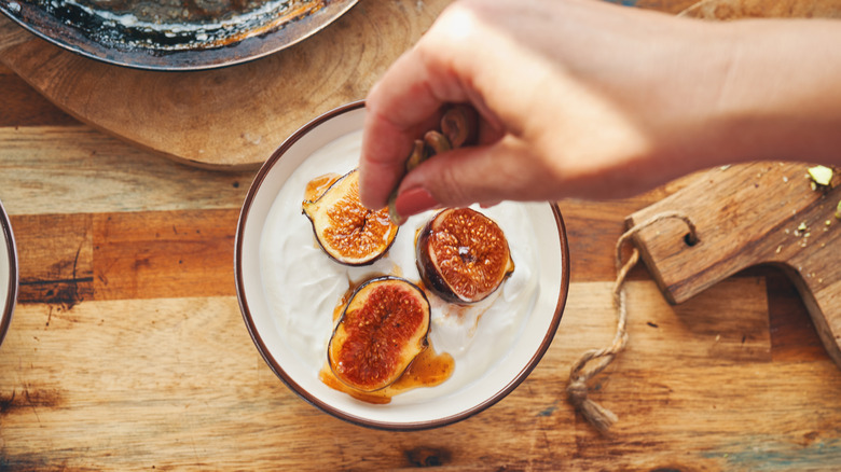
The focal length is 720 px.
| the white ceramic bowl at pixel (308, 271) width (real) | 14 centimetres |
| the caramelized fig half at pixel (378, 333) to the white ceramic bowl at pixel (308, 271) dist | 4 centimetres |
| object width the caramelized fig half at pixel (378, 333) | 4 centimetres |
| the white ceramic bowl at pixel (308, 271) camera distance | 31 centimetres |
